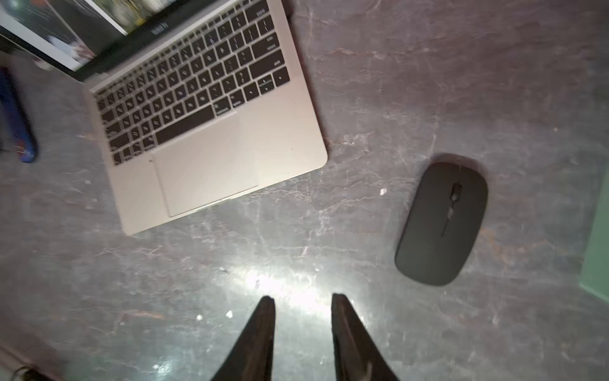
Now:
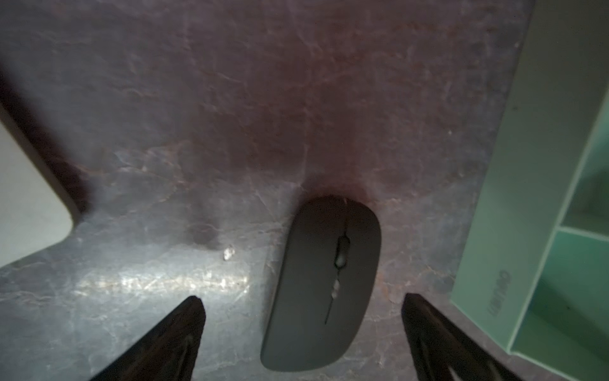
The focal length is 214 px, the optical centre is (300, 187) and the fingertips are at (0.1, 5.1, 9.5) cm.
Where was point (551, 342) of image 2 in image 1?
out of view
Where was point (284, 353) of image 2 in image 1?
[411, 258]
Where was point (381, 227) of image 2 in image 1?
[490, 193]
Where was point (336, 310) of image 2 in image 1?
[450, 231]
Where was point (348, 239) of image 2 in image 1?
[460, 185]
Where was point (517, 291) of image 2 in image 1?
out of view
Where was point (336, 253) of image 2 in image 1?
[451, 191]
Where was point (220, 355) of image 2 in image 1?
[368, 256]
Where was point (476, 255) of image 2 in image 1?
[601, 234]
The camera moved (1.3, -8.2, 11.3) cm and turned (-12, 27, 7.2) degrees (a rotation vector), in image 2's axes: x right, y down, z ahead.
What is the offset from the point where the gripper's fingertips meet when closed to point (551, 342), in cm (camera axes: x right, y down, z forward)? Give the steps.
In image 1: out of view, so can't triangulate
Depth ≈ 14.2 cm
Right of the camera ≈ 16.7 cm
Down from the camera ≈ 9.6 cm
From the fingertips = (right, down, depth) - fingertips = (16.7, 9.6, 14.2) - (0.1, 5.1, 9.5) = (16.6, 4.5, 4.7) cm
Is that point where the fingertips would close? no
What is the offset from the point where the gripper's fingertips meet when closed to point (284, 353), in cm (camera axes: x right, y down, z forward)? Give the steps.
In image 1: (411, 258)
Lens distortion: small
Without the rotation = (411, 258) rotated by (12, -27, -7.2) degrees = (304, 199)
Disparity in y = 199 - 353 = -154 px
Pixels from centre = 199 - 187 = 12 px
Depth = (focal length × move down - pixels from centre × move ahead) / disparity = (214 × (-8.2) - 12 × 11.3) / (-154) = (-1754.8 - 135.6) / (-154) = -1890.4 / (-154) = 12.3 cm
Right of the camera ≈ -0.9 cm
Down from the camera ≈ 9.0 cm
From the fingertips = (right, down, depth) - fingertips = (-0.9, 9.0, 12.3) - (0.1, 5.1, 9.5) = (-1.0, 3.9, 2.8) cm
Is that point where the fingertips would close? no
